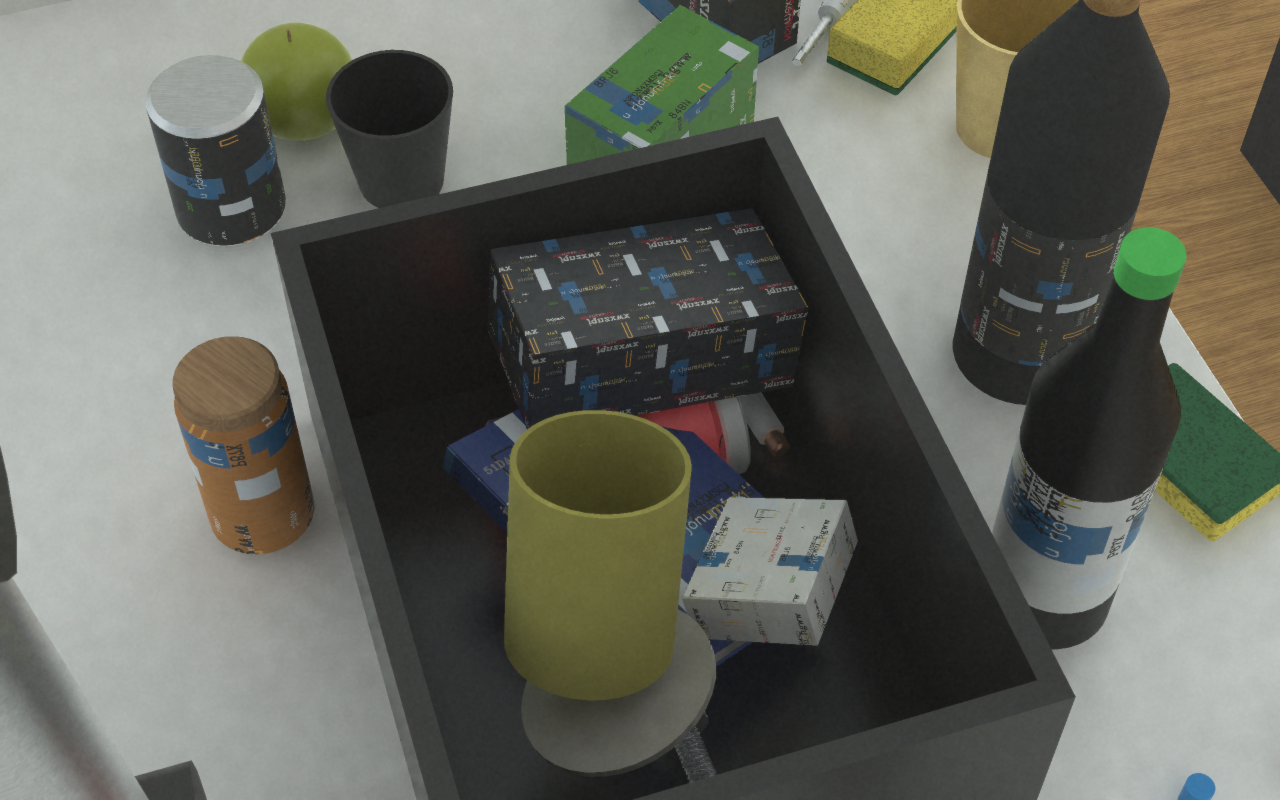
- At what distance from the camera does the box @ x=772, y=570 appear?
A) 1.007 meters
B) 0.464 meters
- A)
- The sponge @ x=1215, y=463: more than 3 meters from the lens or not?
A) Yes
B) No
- B)
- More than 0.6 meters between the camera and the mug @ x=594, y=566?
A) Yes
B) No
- A)
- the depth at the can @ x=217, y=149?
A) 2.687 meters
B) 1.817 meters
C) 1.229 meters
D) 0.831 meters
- C)
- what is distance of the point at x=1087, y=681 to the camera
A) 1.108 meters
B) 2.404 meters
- A)
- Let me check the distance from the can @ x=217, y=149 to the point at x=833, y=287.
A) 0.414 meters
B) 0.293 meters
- A)
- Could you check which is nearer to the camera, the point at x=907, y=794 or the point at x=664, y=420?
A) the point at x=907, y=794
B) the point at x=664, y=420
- A)
